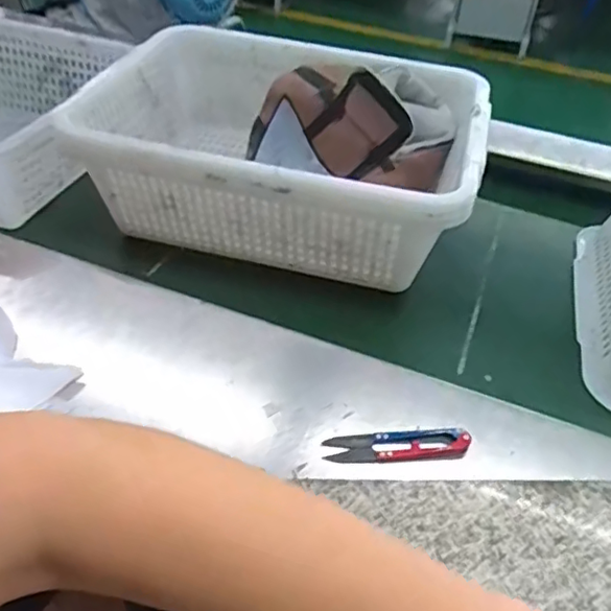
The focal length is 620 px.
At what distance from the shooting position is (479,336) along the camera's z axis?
590 mm

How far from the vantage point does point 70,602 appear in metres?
0.26

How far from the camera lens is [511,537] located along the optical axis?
0.38 meters

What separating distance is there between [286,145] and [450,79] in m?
0.20

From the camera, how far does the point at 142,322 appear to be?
54.5 cm

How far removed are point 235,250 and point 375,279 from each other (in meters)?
0.15

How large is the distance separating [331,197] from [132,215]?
232 millimetres

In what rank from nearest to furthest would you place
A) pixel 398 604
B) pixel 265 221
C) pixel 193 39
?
pixel 398 604, pixel 265 221, pixel 193 39

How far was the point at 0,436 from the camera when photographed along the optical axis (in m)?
0.20

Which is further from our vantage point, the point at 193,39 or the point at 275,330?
the point at 193,39

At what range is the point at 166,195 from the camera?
0.59 m

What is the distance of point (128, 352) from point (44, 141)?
250mm

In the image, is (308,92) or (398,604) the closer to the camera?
(398,604)

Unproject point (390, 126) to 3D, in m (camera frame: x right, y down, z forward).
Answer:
(0.086, -0.182, 0.632)

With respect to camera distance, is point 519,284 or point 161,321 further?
point 519,284

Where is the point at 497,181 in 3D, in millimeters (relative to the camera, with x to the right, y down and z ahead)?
(239, -155, 771)

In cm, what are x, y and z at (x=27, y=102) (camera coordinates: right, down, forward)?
(-38.3, -27.9, 85.9)

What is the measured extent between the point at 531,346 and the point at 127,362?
0.38 m

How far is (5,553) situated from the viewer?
18.7 cm

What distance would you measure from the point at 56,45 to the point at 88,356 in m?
0.46

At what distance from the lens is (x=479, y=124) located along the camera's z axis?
61.2cm

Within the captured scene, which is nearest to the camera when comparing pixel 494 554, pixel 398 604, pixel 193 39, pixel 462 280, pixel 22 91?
pixel 398 604

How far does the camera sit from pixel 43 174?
2.167ft
